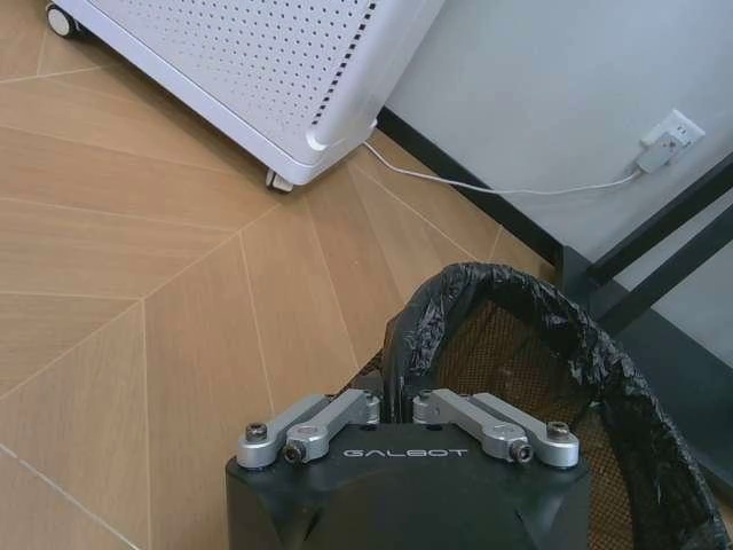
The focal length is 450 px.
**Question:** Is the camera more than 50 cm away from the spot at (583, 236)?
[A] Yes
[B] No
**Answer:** [A]

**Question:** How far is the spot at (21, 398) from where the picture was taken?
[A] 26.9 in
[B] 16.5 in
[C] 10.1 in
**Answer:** [B]

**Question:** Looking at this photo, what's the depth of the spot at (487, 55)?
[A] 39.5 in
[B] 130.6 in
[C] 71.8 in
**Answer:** [A]

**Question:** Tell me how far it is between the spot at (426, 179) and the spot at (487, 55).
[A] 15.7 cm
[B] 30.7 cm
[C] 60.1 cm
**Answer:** [B]

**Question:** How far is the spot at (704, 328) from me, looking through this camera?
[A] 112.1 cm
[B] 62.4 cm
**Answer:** [A]

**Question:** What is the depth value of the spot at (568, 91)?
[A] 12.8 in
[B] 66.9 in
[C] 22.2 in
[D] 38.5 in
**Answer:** [D]

